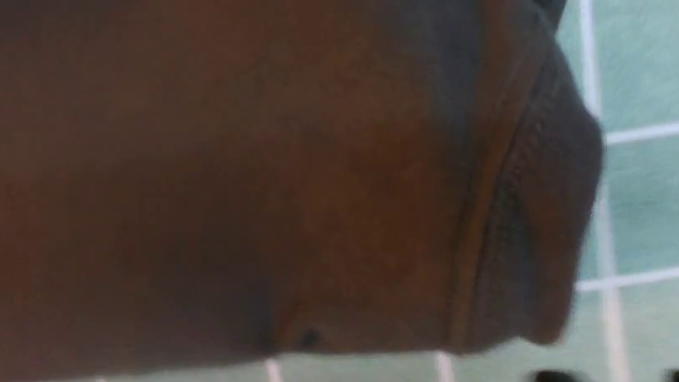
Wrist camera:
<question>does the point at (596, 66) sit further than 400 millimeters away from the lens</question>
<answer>nope</answer>
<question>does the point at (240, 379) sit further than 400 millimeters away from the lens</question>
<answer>nope</answer>
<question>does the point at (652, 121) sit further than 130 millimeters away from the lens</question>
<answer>yep</answer>
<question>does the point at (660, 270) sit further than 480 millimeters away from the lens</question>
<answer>nope</answer>
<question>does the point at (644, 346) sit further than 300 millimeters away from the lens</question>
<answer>nope</answer>
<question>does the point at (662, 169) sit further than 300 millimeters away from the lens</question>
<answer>nope</answer>
